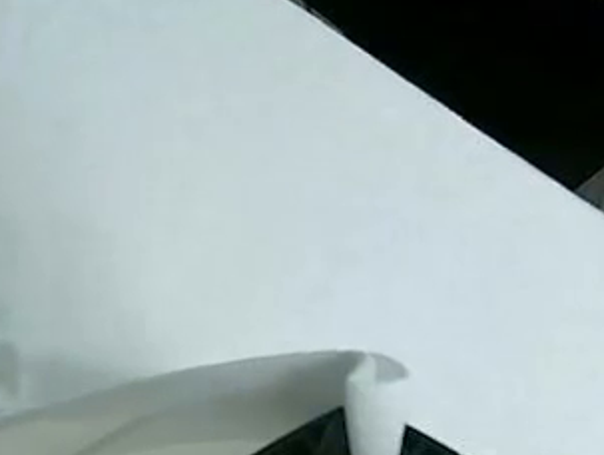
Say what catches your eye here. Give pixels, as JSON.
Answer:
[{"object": "white shirt", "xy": [144, 432]}]

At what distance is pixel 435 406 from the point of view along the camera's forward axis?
33.3 cm

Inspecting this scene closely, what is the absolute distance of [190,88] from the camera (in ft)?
1.211

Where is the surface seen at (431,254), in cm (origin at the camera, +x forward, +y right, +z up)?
(36.1, 5.2, -1.1)

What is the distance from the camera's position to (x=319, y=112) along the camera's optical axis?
1.239 ft

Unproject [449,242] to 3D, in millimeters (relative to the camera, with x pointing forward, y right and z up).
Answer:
(365, 60, -6)

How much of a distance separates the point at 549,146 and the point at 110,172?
2.713 ft

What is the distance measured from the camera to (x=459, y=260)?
363mm

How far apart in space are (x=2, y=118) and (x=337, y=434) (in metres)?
0.255

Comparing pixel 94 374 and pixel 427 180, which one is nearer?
pixel 94 374

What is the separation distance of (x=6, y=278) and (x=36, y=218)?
24 millimetres

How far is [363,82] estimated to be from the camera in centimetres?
38.9

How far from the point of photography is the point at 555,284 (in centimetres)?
36.7

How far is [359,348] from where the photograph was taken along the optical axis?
33.7 cm

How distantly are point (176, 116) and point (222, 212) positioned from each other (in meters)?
0.043

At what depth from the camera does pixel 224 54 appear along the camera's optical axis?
380 millimetres
